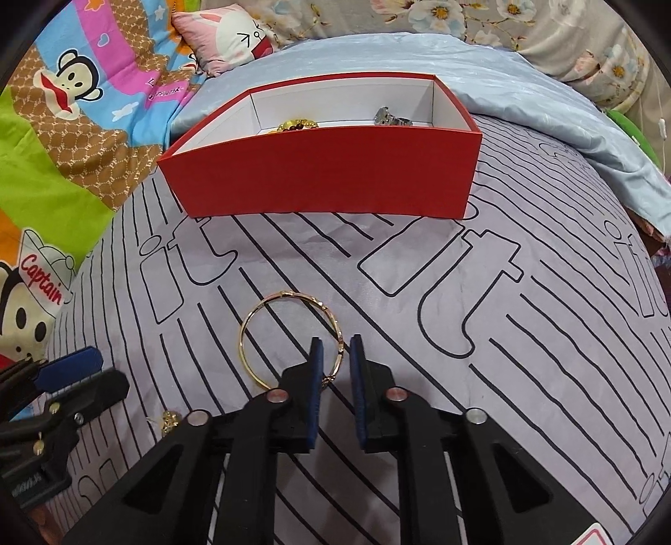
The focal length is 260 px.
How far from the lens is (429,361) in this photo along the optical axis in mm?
118

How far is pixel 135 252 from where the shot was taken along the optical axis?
19.4 cm

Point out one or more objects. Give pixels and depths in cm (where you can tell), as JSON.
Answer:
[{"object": "light blue sheet", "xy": [524, 84]}, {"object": "striped grey bedsheet", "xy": [461, 335], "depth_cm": 12.2}, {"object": "beaded bracelet", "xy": [297, 124]}, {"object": "red box", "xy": [327, 172], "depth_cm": 14.9}, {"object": "metal watch", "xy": [389, 117], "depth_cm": 24.3}, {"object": "gold bangle", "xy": [289, 335]}]

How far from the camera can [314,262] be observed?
0.518ft

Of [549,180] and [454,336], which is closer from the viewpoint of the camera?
[454,336]

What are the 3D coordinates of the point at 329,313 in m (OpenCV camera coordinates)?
(-0.004, 0.017, 0.138)

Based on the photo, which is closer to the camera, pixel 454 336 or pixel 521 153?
pixel 454 336

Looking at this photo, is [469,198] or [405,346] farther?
[469,198]

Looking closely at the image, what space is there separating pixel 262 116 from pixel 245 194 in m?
0.188

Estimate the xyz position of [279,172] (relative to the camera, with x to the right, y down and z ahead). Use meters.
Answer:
(-0.037, -0.070, 0.154)

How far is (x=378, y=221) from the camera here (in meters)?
0.168

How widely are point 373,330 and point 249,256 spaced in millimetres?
97

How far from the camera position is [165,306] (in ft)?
0.513

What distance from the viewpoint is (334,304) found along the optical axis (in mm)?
141

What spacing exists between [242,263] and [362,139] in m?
0.109

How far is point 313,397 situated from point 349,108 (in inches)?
12.02

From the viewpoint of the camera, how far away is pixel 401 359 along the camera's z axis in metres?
0.121

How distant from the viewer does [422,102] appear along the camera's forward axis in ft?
0.776
